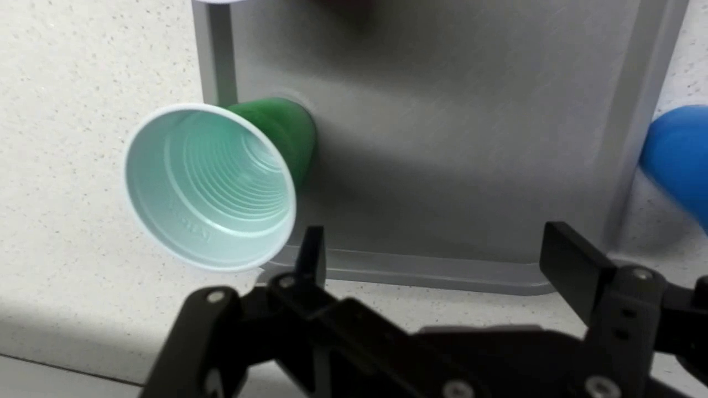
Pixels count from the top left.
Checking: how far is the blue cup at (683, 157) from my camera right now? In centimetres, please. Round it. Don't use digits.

Twenty-four centimetres

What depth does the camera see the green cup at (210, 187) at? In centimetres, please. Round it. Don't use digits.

Twenty-four centimetres

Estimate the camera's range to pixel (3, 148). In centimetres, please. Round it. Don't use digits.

Thirty-five centimetres

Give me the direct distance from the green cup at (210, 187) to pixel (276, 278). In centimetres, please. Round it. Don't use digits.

Fourteen centimetres

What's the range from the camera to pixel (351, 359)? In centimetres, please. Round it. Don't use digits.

Nine centimetres

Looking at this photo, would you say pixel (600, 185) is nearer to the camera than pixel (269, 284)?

No

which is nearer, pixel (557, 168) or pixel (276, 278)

Pixel (276, 278)

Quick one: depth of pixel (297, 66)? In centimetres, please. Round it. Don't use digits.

Twenty-nine centimetres

